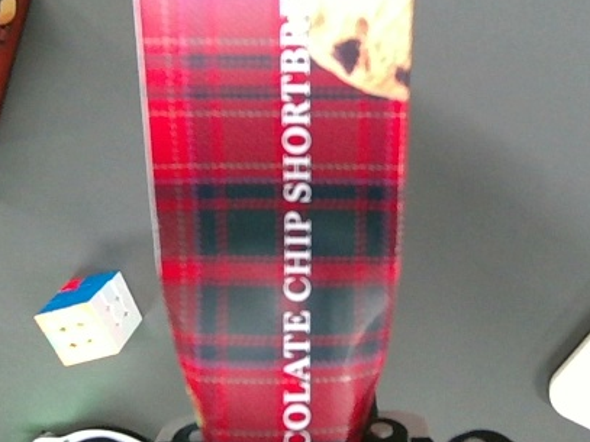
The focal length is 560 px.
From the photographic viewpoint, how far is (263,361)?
92 mm

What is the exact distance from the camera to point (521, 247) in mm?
459

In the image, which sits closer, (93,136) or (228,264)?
(228,264)

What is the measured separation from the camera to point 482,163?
434 mm

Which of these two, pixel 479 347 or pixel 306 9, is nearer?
pixel 306 9

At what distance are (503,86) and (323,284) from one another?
0.37m

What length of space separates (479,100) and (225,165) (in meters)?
0.37

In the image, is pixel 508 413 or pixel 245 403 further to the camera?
pixel 508 413

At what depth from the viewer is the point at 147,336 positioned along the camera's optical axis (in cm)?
56.3

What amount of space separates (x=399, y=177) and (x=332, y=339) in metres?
0.03

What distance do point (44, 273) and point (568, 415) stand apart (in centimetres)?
51.4

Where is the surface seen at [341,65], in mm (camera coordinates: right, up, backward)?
(7, 23, -80)

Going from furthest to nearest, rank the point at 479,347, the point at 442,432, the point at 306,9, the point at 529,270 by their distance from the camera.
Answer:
the point at 442,432 > the point at 479,347 > the point at 529,270 > the point at 306,9

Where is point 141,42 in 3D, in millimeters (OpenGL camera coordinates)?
(-21, 25, -79)

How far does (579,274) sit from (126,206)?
394 millimetres

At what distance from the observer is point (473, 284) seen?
18.94 inches

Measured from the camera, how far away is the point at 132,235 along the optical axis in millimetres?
516

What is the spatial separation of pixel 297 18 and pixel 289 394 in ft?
0.19

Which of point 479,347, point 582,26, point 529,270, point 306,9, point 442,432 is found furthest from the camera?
point 442,432

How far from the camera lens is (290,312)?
90 mm

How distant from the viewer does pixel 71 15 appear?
0.44m

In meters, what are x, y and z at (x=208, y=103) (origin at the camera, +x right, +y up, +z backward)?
(-0.013, 0.017, -0.083)

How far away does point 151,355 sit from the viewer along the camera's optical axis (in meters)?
0.57
